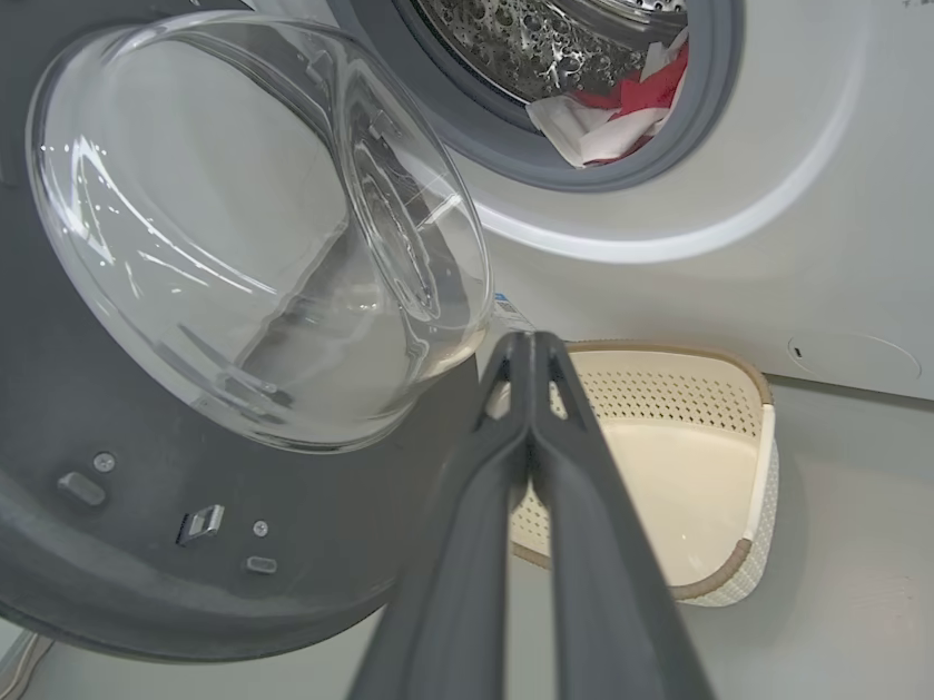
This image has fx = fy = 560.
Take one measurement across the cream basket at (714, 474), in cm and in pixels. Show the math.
Real size ~ 23.0 cm
Edges: (658, 345), (759, 579)
Size in pixels = sqrt((759 - 658)**2 + (579 - 345)**2) = 255 px
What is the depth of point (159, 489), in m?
0.197
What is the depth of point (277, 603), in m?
0.221
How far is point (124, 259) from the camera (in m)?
0.206
